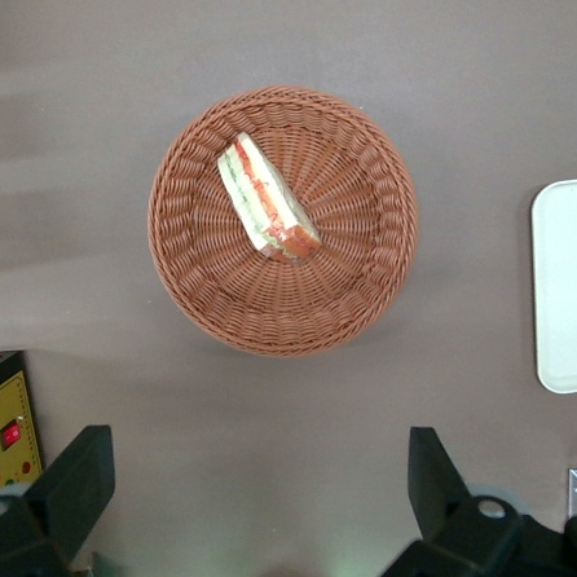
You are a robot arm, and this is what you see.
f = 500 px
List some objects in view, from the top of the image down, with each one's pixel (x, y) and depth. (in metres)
- brown wicker basket: [346, 172]; 0.575 m
- plastic-wrapped bread: [272, 217]; 0.479 m

